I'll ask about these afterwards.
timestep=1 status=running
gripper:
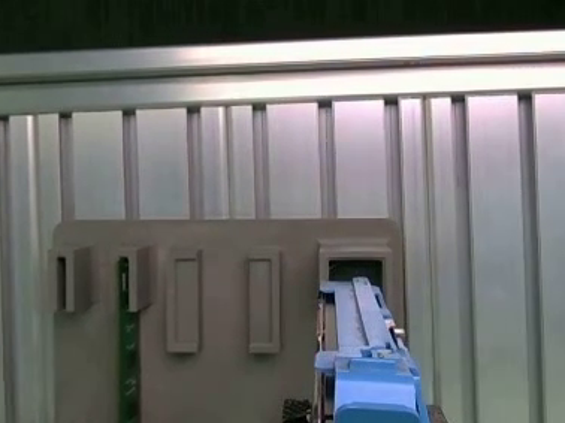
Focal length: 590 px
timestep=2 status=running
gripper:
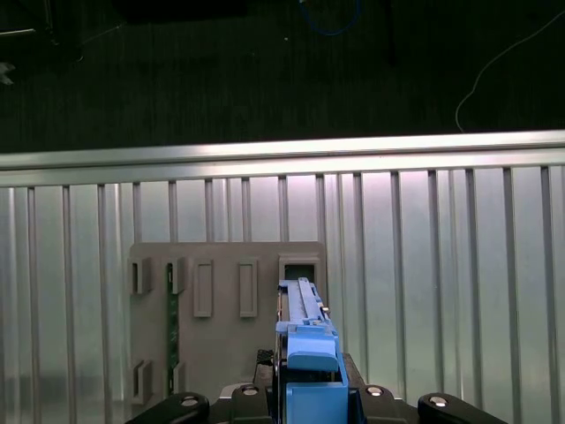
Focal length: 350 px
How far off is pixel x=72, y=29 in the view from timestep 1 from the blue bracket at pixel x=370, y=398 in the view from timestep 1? 1.23 m or so.
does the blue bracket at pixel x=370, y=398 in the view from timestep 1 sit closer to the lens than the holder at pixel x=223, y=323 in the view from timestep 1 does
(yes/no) Yes
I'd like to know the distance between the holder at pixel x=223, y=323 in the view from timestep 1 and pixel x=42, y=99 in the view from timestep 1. I'd say 0.17 m.
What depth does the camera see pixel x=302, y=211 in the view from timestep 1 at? About 0.35 m.
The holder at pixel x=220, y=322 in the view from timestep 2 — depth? Close to 0.36 m.
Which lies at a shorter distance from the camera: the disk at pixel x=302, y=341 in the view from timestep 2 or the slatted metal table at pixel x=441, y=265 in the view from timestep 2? The nearer one is the disk.
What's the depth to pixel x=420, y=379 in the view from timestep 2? The depth is 0.37 m.
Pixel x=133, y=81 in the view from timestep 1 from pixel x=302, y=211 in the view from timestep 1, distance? They're about 0.13 m apart.
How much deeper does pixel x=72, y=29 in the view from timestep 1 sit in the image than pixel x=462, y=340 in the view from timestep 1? I'd say 0.85 m.
